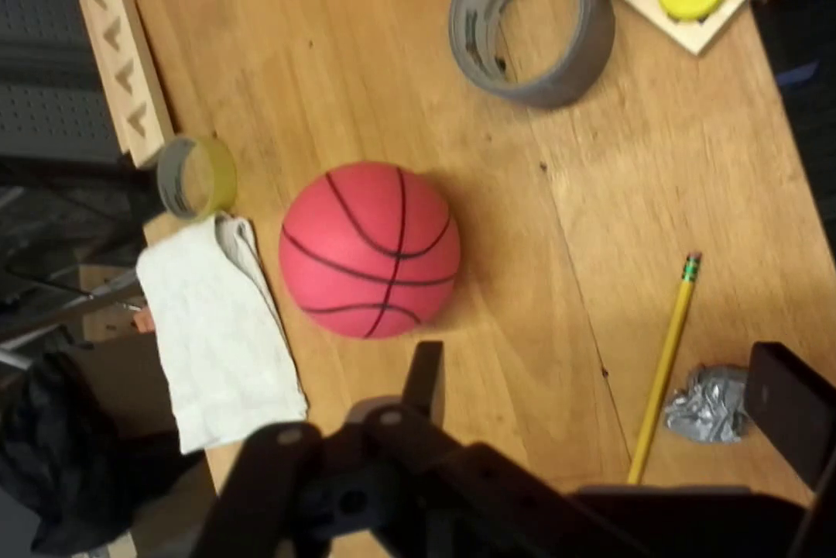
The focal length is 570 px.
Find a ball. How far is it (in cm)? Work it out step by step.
Location: (369, 242)
Opposite edges: (279, 249), (459, 249)
Size in pixels = 459 - 279 = 180 px
Actual size ≈ 10.9 cm
Distance = focal length * actual size / size in pixels = 570 * 10.9 / 180 = 34.5 cm
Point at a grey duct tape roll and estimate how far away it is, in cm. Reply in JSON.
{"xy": [555, 90], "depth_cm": 34.2}
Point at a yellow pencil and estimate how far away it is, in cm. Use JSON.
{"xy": [690, 273], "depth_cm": 33.7}
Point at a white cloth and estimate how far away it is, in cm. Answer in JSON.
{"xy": [228, 366], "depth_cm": 55.3}
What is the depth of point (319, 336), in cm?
49.9
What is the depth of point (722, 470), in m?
0.346
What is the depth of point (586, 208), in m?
0.370
